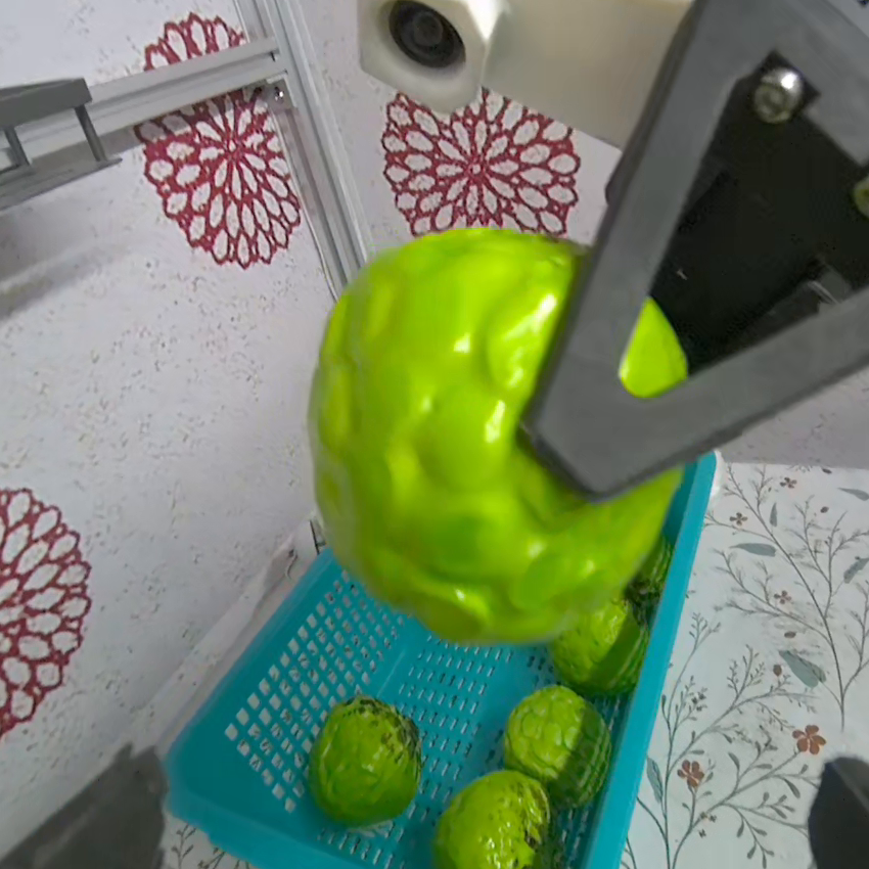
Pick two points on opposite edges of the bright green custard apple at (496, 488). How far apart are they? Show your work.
Real span: about 6.4 cm
Edges: (390, 250), (561, 634)
Span in the image = sqrt((561 - 390)^2 + (634 - 250)^2) = 420 px
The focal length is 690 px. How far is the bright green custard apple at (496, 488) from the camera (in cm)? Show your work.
Distance = focal length * real span / span in the image = 690 * 6.4 / 420 = 10.5 cm
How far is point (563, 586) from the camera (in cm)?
10.7
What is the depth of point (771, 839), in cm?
38.4
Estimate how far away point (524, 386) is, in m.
0.098
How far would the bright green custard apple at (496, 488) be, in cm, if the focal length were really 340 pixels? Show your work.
Distance = focal length * real span / span in the image = 340 * 6.4 / 420 = 5.2 cm
